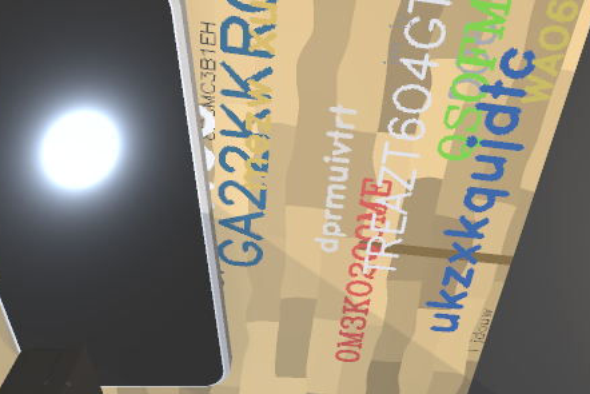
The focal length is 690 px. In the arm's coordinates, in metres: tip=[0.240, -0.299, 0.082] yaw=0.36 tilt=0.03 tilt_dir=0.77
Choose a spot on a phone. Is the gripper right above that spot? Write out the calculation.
Phone: at (94, 184)
Going straight down, the gripper lands at: (409, 52)
Error right in the image ≈ -0.088 m
Error up in the image ≈ -0.034 m
Image right, in the arm's axes = (cos(yaw), sin(yaw)) = (cos(0.36), sin(0.36)) = (0.936, 0.352)
Image up, in the arm's axes = (-sin(yaw), cos(yaw)) = (-0.352, 0.936)
Move = error right × image right + error up × image up = -0.088 × (0.936, 0.352) + (-0.034) × (-0.352, 0.936) = (-0.070, -0.063) m
Target = tip + move = (0.240, -0.299) + (-0.070, -0.063) = (0.170, -0.362) m
Distance to move = √((-0.070)² + (-0.063)²) = 0.094 m
Lined up (within 0.02 m)? 0.094 ≥ 0.02, so no
